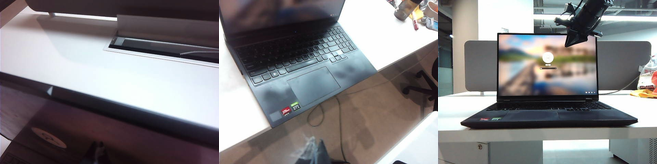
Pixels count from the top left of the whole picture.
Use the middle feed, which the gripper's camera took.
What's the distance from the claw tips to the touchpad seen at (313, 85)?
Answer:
Looks like 30.1 cm.
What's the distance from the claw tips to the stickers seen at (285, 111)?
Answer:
Looks like 25.8 cm.
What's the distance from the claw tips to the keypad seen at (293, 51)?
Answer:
Looks like 36.4 cm.
